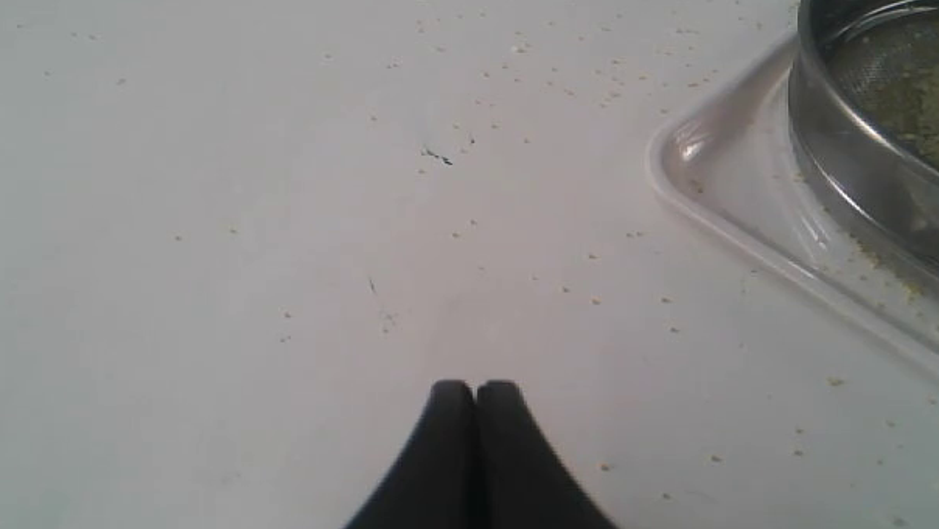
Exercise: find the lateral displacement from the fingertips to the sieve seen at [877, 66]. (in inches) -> right by 6.9 inches
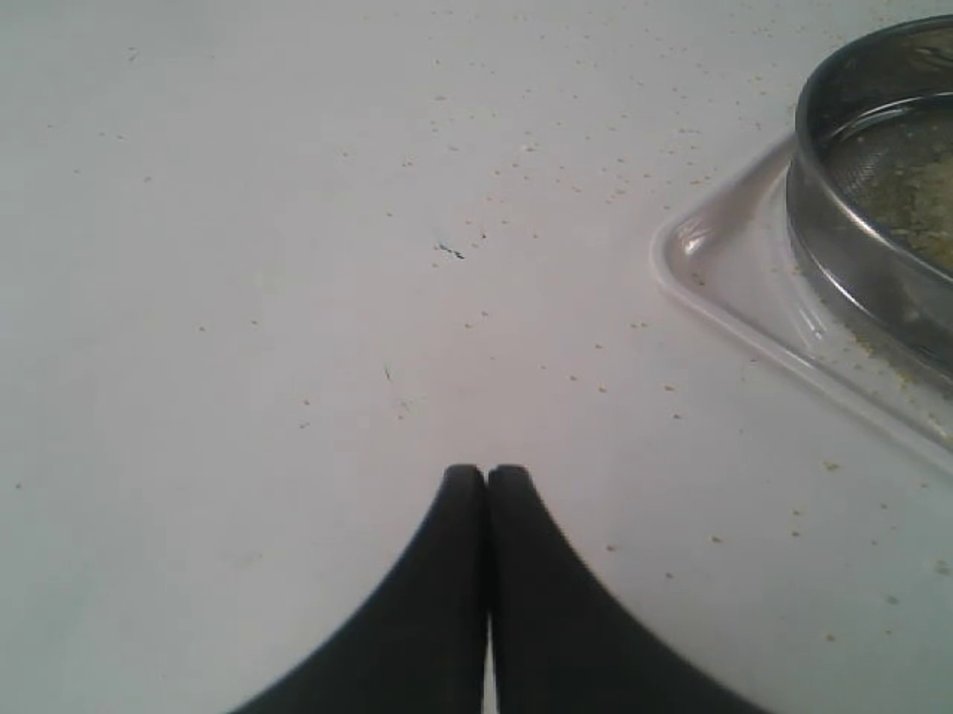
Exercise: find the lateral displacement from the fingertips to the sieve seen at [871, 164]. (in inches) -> right by 6.9 inches
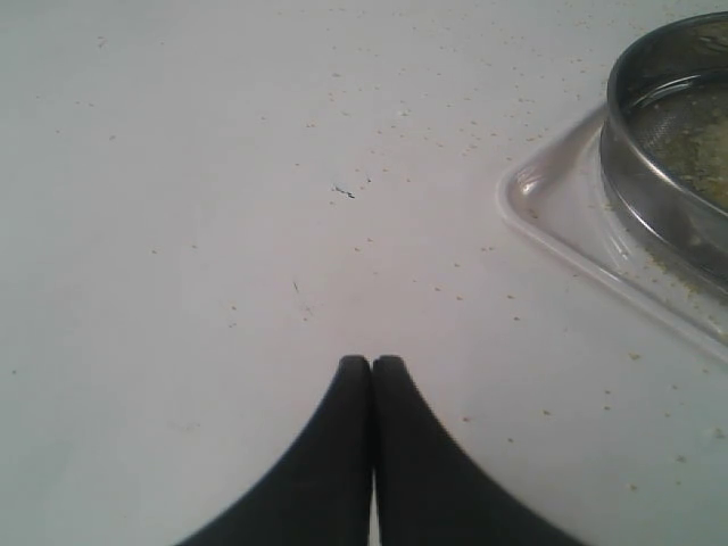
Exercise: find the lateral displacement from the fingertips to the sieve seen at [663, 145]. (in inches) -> right by 6.7 inches
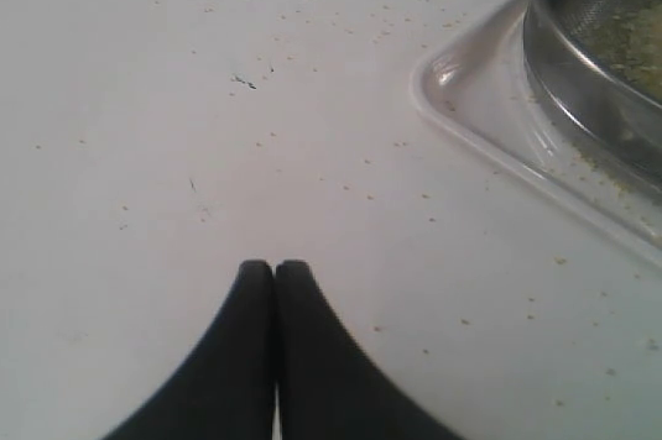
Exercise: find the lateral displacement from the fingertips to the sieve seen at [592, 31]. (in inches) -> right by 6.7 inches
